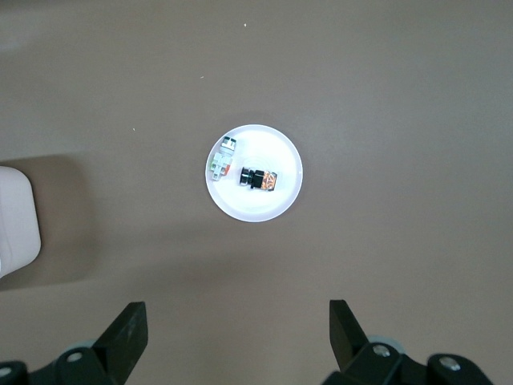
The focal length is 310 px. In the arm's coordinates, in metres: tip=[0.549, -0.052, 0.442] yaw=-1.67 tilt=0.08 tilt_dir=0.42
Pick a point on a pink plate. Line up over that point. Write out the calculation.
Pink plate: at (256, 207)
Spot straight below the gripper: (259, 213)
Gap right in the picture ≈ -0.006 m
Gap up in the picture ≈ 0.012 m
Picture right, in the arm's axes = (cos(yaw), sin(yaw)) = (cos(-1.67), sin(-1.67)) = (-0.099, -0.995)
Picture up, in the arm's axes = (-sin(yaw), cos(yaw)) = (0.995, -0.099)
Move = gap right * picture right + gap up * picture up = -0.006 * (-0.099, -0.995) + 0.012 * (0.995, -0.099) = (0.013, 0.005) m
New position = tip + move = (0.549, -0.052) + (0.013, 0.005) = (0.562, -0.047) m
Distance to move = sqrt(0.013^2 + 0.005^2) = 0.014 m
Lined up before the move (within 0.02 m)? 0.014 < 0.02, so yes
